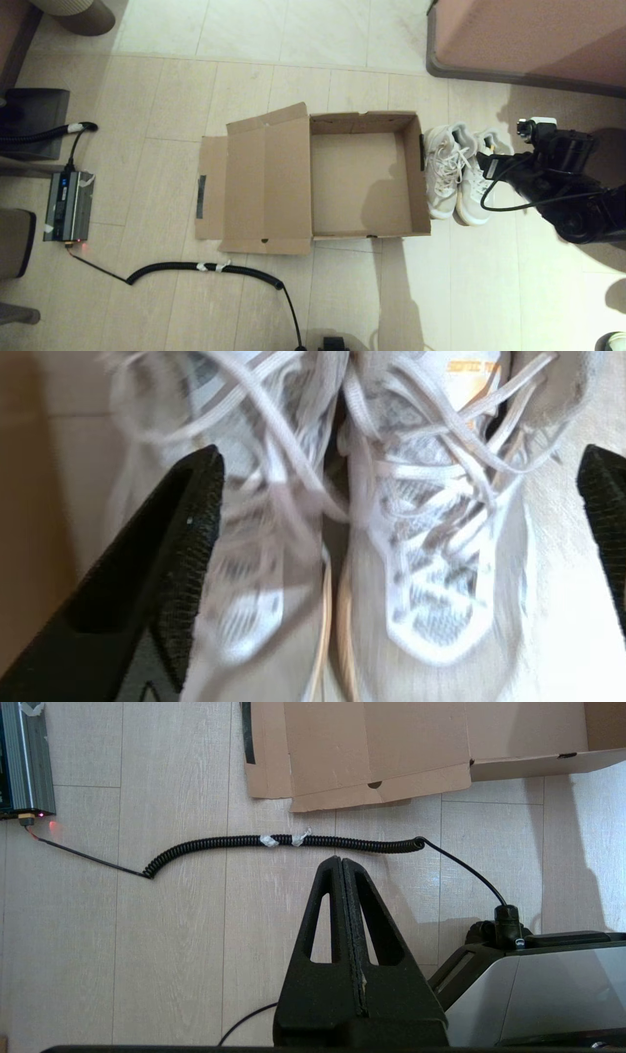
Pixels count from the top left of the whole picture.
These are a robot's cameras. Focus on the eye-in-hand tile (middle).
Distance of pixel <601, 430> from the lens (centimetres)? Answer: 35.1 cm
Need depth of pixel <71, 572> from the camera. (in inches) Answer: 14.0 in
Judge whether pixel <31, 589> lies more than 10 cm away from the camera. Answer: yep
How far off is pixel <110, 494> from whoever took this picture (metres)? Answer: 0.366 m
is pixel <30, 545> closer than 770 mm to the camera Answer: yep
